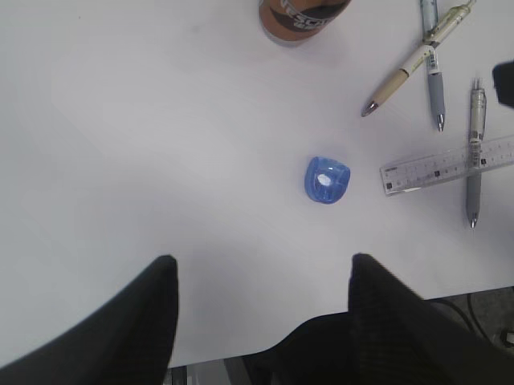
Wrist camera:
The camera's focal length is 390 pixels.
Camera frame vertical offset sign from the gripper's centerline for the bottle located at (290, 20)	up
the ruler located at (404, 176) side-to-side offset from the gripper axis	right: 5 inches
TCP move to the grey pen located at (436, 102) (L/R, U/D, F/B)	right: 7 inches, up: 0 inches, forward: 11 inches
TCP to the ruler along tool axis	10 inches
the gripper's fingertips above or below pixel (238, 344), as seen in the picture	above
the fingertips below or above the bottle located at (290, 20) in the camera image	below
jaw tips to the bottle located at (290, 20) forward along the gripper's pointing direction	9 inches
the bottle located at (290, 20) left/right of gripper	right
